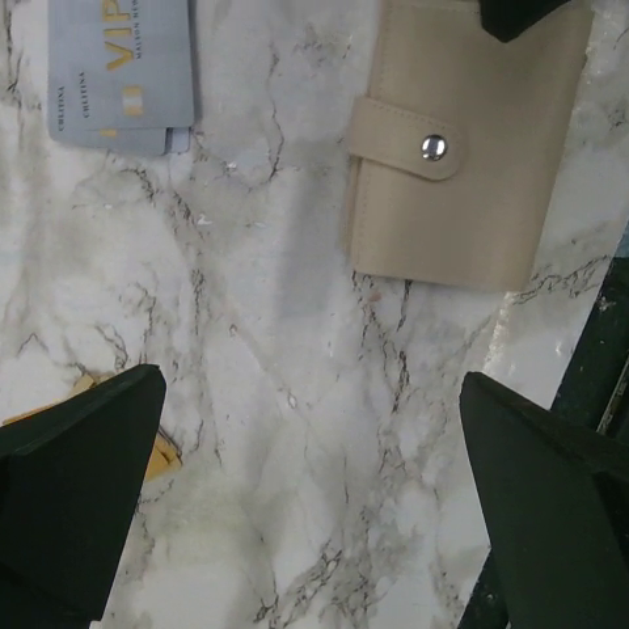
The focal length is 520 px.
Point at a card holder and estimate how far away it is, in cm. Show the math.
Pixel: (457, 130)
Opposite edges: (421, 279), (483, 30)
Span in the image = sqrt((483 - 421)**2 + (279 - 30)**2) = 257 px
Physical span ~ 9.5 cm
Distance = focal length * physical span / span in the image = 520 * 9.5 / 257 = 19.2 cm
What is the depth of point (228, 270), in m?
0.23
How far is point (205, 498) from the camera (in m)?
0.27
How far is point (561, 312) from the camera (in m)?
0.22
